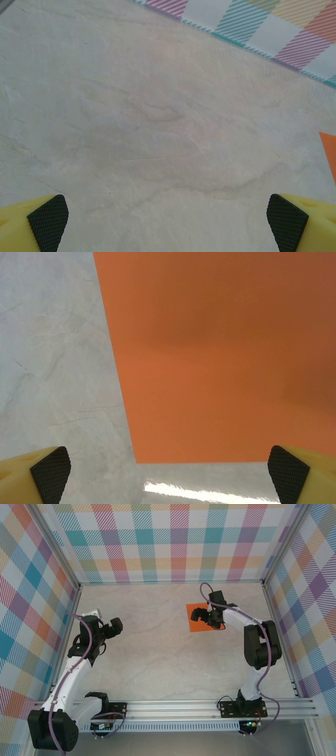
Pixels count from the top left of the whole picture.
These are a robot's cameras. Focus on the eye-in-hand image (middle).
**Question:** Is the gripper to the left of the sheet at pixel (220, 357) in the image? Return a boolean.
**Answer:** True

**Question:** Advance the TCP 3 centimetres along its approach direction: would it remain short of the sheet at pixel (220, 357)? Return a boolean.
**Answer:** True

